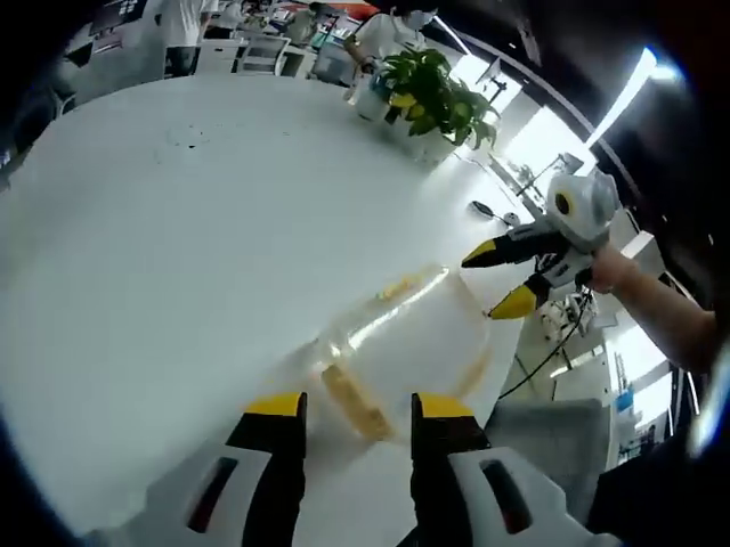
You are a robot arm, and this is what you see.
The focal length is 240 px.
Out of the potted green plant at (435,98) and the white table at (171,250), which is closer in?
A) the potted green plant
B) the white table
B)
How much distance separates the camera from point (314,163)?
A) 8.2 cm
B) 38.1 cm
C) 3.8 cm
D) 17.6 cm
B)
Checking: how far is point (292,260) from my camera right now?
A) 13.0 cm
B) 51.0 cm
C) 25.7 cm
C)
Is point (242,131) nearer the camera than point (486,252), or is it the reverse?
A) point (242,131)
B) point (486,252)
B)
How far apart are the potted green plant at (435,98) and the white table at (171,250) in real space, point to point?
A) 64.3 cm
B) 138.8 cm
A)
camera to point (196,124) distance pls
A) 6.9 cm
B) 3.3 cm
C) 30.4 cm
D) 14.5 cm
C)
